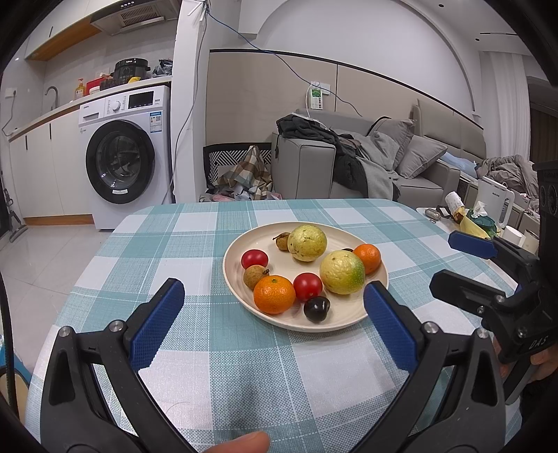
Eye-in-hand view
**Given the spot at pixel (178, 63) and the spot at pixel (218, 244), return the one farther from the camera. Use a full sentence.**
In this photo, of the spot at pixel (178, 63) and the spot at pixel (218, 244), the more distant one is the spot at pixel (178, 63).

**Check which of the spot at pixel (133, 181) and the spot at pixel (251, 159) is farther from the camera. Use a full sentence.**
For the spot at pixel (133, 181) versus the spot at pixel (251, 159), the deeper object is the spot at pixel (251, 159).

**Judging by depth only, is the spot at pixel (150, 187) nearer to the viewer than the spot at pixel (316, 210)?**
no

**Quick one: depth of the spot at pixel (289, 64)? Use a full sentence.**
The photo places the spot at pixel (289, 64) at a depth of 132.8 cm.

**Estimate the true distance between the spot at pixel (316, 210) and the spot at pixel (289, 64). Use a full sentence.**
Taking depth into account, the spot at pixel (316, 210) and the spot at pixel (289, 64) are 145.8 cm apart.

